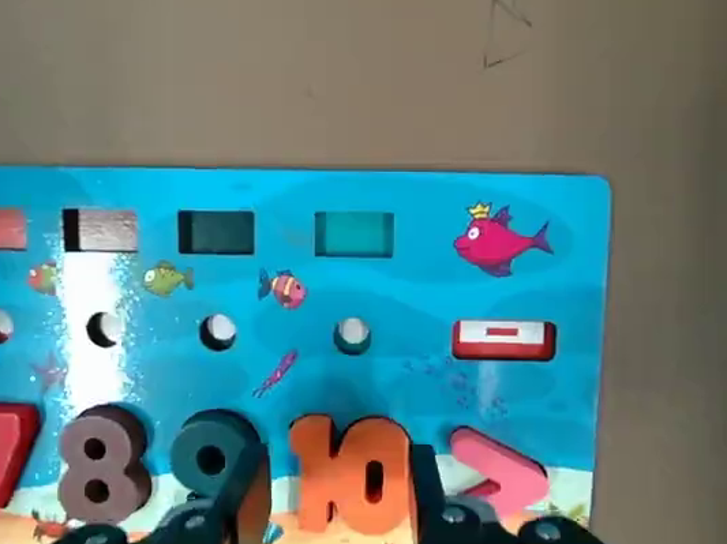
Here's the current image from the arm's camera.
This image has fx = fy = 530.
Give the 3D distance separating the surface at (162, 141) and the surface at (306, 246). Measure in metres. 0.06 m
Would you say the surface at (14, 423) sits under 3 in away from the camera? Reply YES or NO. NO
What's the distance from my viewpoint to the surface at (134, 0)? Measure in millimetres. 173 mm
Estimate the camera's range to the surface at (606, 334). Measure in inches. 7 in
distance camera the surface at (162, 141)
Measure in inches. 7 in
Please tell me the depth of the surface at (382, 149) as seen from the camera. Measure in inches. 7 in
